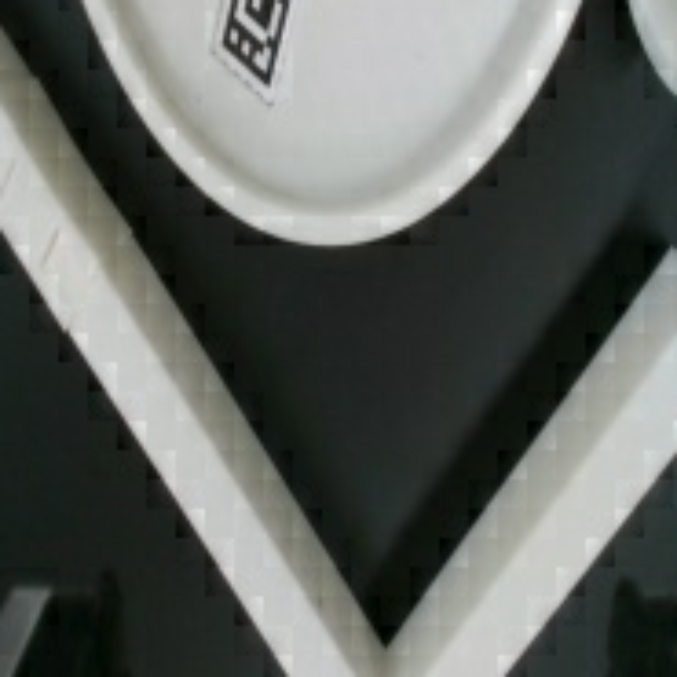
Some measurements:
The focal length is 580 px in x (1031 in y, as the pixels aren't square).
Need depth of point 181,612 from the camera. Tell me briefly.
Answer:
The distance from the camera to point 181,612 is 26.6 centimeters.
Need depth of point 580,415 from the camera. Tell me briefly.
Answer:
The distance from the camera to point 580,415 is 21.9 centimeters.
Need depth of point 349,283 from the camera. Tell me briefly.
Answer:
The distance from the camera to point 349,283 is 23.3 centimeters.
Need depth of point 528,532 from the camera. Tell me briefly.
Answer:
The distance from the camera to point 528,532 is 21.8 centimeters.
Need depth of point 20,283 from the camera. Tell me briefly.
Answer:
The distance from the camera to point 20,283 is 24.2 centimeters.
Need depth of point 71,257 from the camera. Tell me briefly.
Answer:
The distance from the camera to point 71,257 is 21.0 centimeters.
